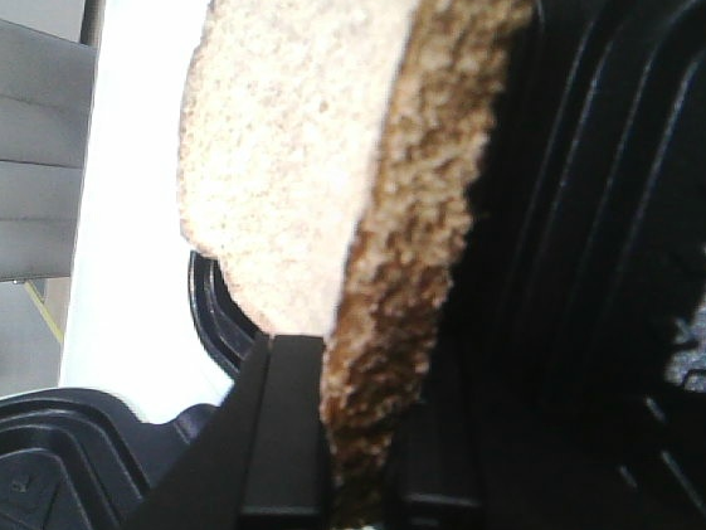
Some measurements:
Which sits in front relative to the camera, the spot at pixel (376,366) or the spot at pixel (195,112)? The spot at pixel (376,366)
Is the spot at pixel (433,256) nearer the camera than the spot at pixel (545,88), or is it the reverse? The spot at pixel (433,256)
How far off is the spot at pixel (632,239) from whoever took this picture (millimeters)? 101 millimeters
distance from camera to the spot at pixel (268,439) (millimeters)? 85 millimeters
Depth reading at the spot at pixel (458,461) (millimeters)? 82 millimeters
